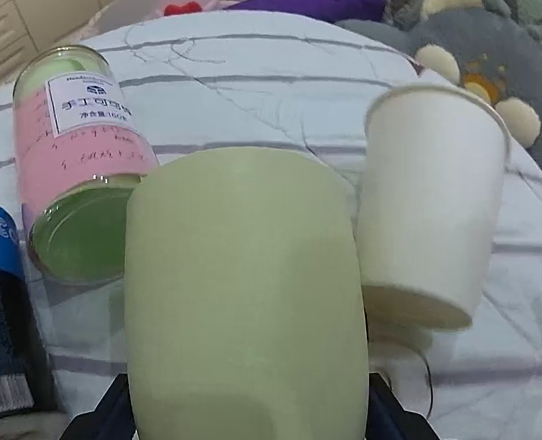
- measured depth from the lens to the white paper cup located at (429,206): 0.12m.
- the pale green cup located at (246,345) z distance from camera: 0.08m.
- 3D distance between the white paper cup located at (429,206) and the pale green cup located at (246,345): 0.08m.
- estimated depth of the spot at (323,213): 0.10m.
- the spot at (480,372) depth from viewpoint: 0.13m.
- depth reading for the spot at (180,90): 0.23m.
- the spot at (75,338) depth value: 0.14m.
